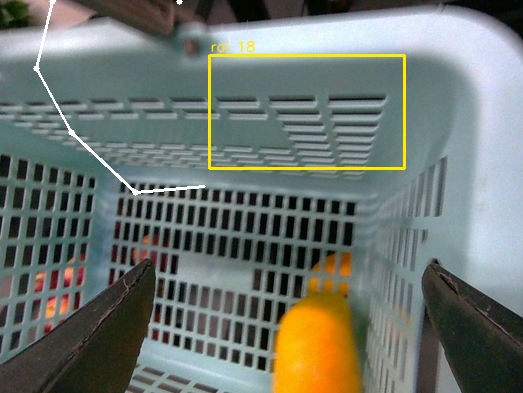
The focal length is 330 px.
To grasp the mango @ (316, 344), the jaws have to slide right.
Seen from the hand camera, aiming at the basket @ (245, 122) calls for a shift up.
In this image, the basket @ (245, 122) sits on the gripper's left.
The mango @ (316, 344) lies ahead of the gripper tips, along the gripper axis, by 0.076 meters.
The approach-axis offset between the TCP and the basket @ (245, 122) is 0.118 meters.
